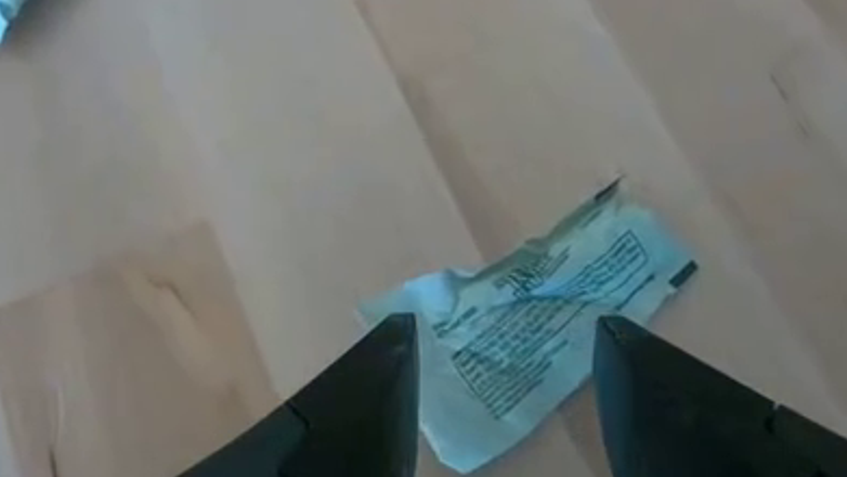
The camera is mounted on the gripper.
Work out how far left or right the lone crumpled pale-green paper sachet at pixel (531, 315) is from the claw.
Right 0.5 centimeters.
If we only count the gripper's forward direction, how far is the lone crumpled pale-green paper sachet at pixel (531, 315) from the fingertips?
1.6 centimeters.
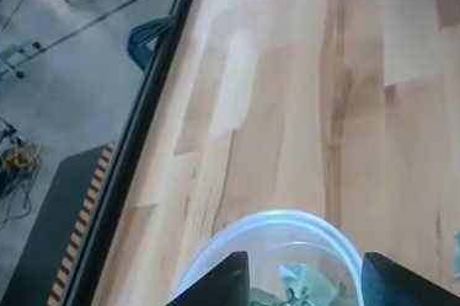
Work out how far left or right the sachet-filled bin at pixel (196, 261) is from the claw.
Left 4.9 centimeters.
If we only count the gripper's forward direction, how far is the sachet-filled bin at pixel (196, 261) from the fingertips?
8.6 centimeters.
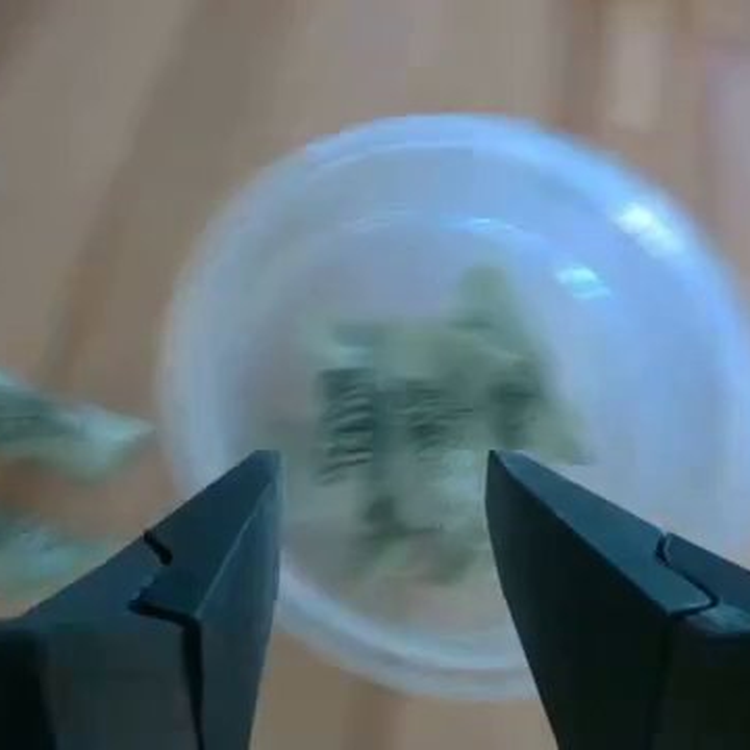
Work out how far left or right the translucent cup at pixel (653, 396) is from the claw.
Right 6.2 centimeters.
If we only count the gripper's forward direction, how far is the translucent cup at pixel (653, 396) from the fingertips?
4.8 centimeters.
